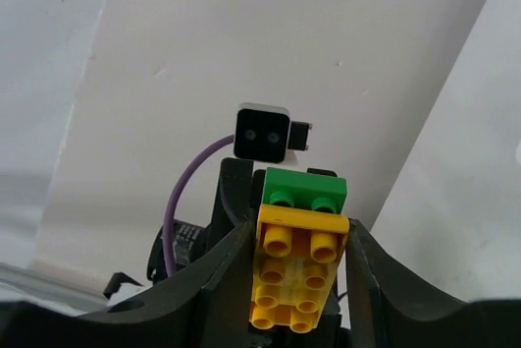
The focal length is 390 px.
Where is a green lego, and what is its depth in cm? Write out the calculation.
Pixel: (301, 190)
Edges: (264, 185), (345, 196)
Span in pixels = √((345 − 264)² + (196 − 185)²) = 82 px
Actual span ≈ 2.9 cm
Depth = focal length × actual span ÷ span in pixels = 390 × 2.9 ÷ 82 = 13.8 cm
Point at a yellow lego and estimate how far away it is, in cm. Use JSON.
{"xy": [299, 244], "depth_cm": 13.6}
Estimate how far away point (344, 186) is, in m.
0.141
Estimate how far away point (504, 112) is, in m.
0.449
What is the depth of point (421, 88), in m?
0.705
